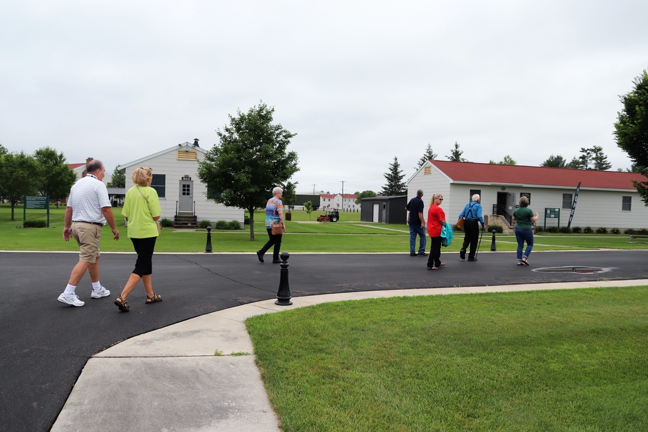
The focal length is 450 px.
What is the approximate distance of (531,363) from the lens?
440cm

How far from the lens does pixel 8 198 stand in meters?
32.9

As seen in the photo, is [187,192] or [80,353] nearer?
[80,353]

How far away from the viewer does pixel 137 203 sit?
602 centimetres

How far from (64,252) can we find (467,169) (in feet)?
92.7

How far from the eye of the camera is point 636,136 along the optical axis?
2192 cm

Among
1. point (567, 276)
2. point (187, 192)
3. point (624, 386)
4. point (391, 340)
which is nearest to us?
point (624, 386)

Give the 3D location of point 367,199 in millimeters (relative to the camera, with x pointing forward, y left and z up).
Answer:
(47219, -4488, 1755)

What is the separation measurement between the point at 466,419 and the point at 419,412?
337 millimetres

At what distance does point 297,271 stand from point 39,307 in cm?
521

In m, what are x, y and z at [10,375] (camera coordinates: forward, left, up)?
(3.74, 2.59, -1.31)

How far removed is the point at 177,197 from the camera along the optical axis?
92.2 feet

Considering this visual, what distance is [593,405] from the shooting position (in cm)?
361

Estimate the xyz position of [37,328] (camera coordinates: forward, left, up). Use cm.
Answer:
(500, 316, -124)

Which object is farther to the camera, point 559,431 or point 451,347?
point 451,347

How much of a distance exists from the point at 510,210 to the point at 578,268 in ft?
71.9

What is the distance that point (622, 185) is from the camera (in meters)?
35.5

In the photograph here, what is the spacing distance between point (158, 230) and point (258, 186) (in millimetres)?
13398

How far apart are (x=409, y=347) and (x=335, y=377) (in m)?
1.11

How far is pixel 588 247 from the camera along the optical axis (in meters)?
18.9

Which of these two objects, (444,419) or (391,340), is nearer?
(444,419)

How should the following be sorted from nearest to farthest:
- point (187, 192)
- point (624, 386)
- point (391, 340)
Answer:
1. point (624, 386)
2. point (391, 340)
3. point (187, 192)

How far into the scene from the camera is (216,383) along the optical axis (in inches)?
148
